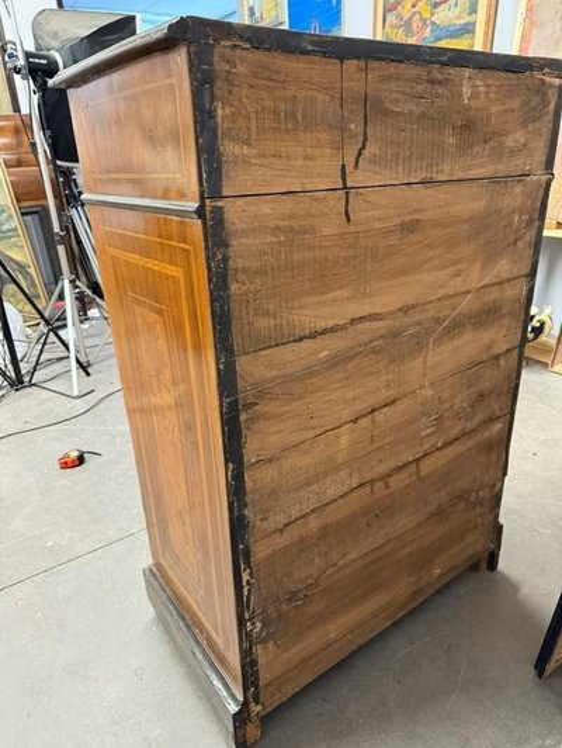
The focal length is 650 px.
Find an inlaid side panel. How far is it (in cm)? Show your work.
Position in the image: (172, 409)
Opposite edges: (134, 211), (239, 688)
Size in the image = √((239 - 134)² + (688 - 211)²) = 488 px
True size ≈ 102.7 cm
Depth = focal length × true size / size in the image = 650 × 102.7 / 488 = 136.8 cm
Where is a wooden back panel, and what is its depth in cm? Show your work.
Position in the image: (373, 326)
Opposite edges: (339, 658), (389, 62)
Size in the image = √((389 - 339)² + (658 - 62)²) = 598 px
True size ≈ 122.9 cm
Depth = focal length × true size / size in the image = 650 × 122.9 / 598 = 133.6 cm
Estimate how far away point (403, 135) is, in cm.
121.4
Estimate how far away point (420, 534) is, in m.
1.680
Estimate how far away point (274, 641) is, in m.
1.440
